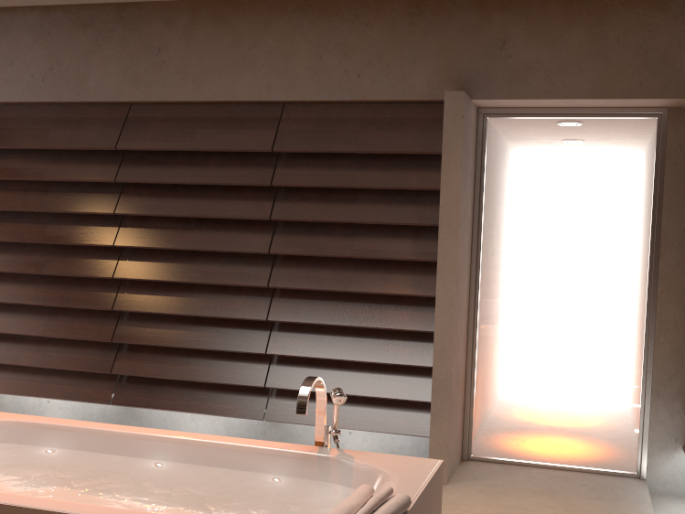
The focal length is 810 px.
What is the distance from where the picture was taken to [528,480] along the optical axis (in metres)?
4.22

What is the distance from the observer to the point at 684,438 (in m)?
4.23

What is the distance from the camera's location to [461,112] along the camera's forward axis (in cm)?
406

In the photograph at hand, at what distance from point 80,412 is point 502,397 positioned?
8.63 ft

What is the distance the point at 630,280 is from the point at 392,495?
98.3 inches

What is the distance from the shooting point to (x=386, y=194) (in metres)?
4.45

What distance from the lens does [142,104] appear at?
496 cm

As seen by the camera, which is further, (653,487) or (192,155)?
(192,155)

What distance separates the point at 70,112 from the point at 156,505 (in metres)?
3.26

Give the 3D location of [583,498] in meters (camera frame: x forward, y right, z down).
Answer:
(3.94, 1.20, 1.20)

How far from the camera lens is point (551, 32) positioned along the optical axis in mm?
4165

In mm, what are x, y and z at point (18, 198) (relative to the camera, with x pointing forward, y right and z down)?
(5081, -1981, -359)

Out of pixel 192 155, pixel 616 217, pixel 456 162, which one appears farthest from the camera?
pixel 192 155

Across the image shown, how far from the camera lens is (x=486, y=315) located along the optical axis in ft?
15.0

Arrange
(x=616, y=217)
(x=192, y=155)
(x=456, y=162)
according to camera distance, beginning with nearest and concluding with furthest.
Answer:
(x=456, y=162) < (x=616, y=217) < (x=192, y=155)

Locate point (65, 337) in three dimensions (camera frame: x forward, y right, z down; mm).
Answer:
(4955, -1668, 484)

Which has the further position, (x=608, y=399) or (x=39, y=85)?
(x=39, y=85)

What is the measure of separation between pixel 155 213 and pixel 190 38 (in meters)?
1.03

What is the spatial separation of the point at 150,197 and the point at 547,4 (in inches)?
97.2

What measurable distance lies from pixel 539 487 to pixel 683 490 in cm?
83

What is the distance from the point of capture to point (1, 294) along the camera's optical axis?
16.8ft

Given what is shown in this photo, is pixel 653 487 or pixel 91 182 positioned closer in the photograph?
pixel 653 487

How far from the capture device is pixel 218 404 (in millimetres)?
4697
